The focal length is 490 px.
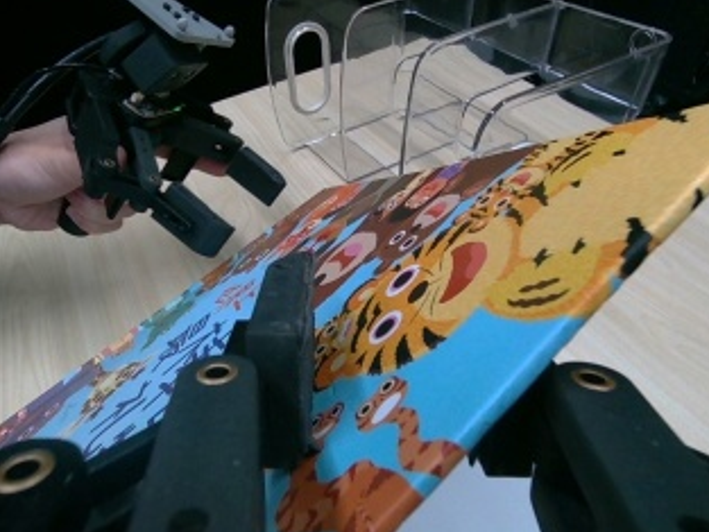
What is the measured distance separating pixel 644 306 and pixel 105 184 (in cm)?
32.7

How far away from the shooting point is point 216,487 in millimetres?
54

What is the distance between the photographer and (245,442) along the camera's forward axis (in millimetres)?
62

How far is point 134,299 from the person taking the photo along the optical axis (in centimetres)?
35.4

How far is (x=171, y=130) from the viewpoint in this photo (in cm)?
29.7

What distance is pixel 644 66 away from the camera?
29.2 centimetres

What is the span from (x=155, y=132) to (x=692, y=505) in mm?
296

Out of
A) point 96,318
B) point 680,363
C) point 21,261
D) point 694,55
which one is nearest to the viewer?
point 680,363

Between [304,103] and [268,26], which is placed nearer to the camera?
[268,26]

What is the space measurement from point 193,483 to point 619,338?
0.313 m

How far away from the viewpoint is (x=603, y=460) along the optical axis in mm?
59

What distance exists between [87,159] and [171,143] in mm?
72

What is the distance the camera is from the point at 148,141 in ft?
0.858

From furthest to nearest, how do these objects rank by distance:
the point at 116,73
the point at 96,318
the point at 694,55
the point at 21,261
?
the point at 694,55, the point at 21,261, the point at 96,318, the point at 116,73

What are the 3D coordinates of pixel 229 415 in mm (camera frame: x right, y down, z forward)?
(-17, 20, 66)

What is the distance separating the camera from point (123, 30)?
0.821 ft

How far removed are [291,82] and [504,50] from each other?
0.582 ft

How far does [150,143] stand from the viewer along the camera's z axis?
0.857 ft

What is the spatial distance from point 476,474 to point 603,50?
0.877 feet

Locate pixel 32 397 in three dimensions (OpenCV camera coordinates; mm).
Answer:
(-203, 83, 301)

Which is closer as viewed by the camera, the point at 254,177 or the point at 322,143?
the point at 254,177

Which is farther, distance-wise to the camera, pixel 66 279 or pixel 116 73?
pixel 66 279

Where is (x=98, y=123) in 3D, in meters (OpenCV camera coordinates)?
(-0.129, -0.072, 0.241)
